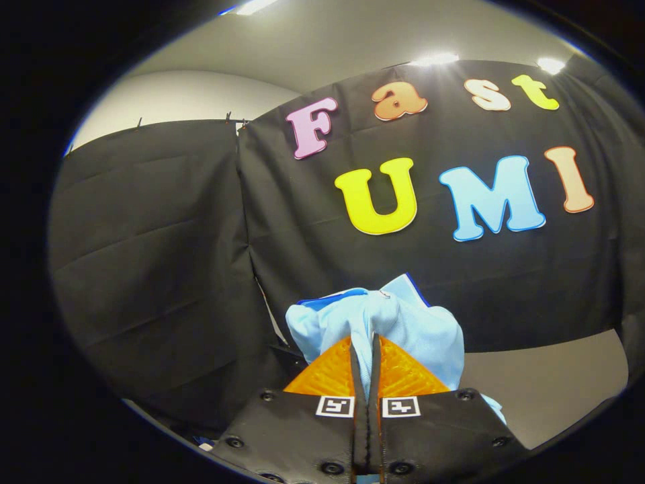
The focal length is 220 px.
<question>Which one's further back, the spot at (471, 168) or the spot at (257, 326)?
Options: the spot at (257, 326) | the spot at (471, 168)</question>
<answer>the spot at (257, 326)</answer>
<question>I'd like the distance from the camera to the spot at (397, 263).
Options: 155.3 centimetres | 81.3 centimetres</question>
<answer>81.3 centimetres</answer>
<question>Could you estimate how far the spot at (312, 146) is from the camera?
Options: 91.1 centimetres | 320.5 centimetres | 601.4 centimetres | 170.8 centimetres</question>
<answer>91.1 centimetres</answer>
